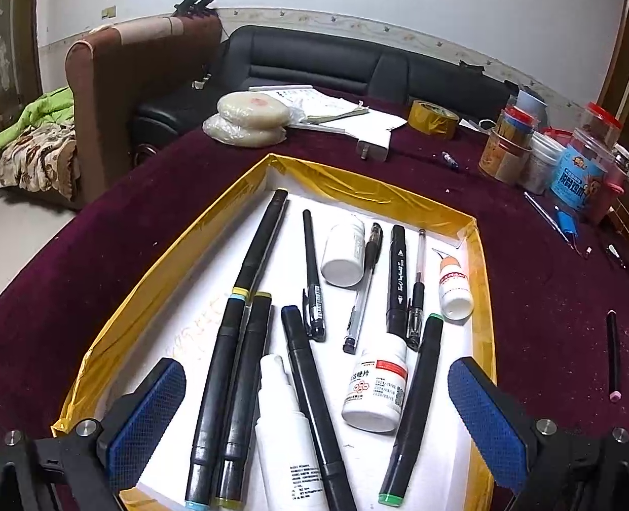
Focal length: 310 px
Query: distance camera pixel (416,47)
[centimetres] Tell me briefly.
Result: Pixel (416,47) sits 136.1 cm from the camera.
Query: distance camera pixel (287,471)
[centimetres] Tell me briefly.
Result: Pixel (287,471) sits 12.1 cm from the camera.
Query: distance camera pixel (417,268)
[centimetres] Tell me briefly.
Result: Pixel (417,268) sits 27.0 cm from the camera.
